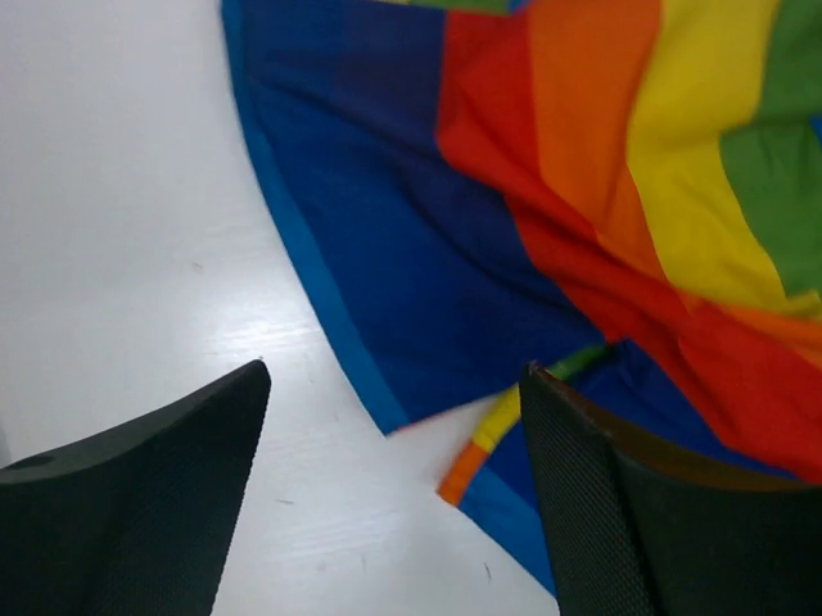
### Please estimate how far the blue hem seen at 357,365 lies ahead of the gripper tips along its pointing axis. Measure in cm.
approx. 10.4 centimetres

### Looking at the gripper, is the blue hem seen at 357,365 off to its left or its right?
left

